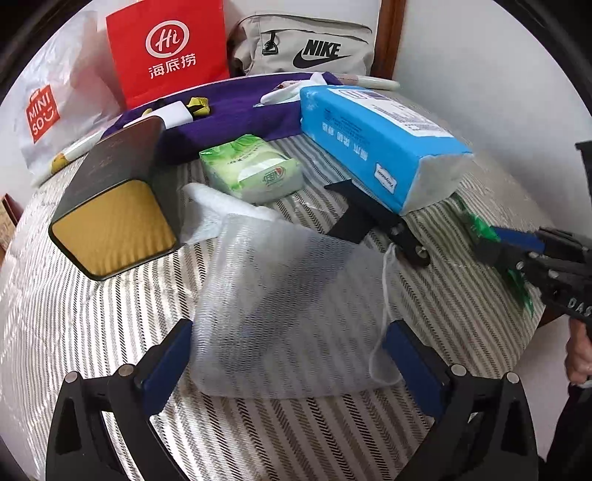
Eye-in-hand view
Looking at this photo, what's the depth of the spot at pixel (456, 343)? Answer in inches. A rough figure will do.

around 4 in

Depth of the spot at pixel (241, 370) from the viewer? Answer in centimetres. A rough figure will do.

around 10 cm

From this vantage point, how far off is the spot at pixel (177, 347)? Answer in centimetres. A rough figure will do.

around 8 cm

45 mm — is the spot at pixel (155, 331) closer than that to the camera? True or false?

false

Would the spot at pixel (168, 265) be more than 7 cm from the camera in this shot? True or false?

true

